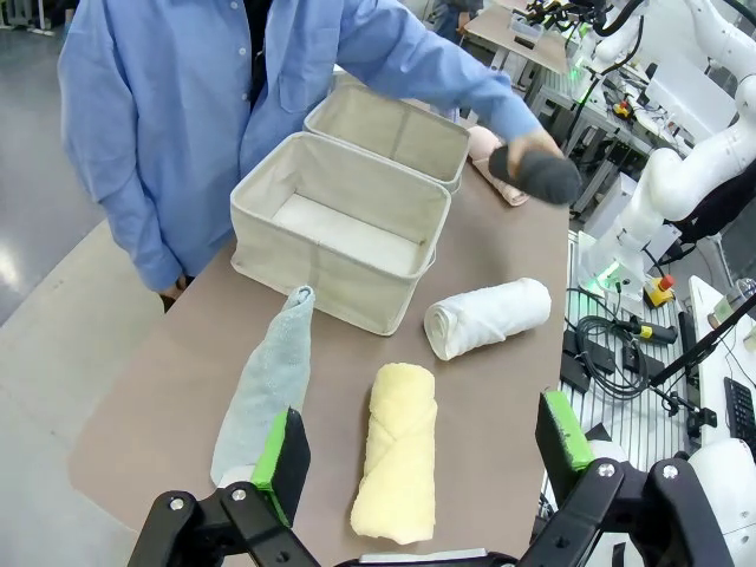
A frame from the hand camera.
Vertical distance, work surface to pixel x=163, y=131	19.1 cm.
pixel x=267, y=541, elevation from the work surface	43.1 cm.
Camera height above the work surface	52.9 cm.
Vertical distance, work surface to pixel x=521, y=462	0.0 cm.
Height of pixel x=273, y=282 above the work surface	1.9 cm.
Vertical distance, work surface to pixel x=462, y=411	0.0 cm.
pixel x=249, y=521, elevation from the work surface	42.7 cm.
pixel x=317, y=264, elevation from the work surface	10.0 cm.
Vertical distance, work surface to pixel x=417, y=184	13.3 cm.
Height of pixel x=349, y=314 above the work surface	2.4 cm.
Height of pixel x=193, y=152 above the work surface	15.5 cm.
